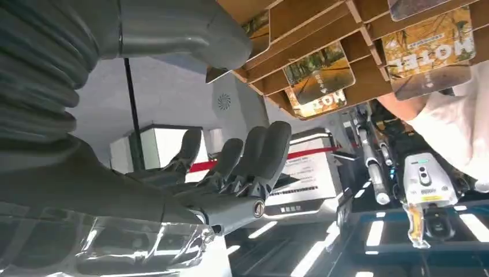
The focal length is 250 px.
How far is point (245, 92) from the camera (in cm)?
138.5
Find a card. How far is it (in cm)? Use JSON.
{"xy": [320, 74], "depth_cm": 22.1}
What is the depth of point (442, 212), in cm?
175.8
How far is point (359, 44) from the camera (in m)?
0.21
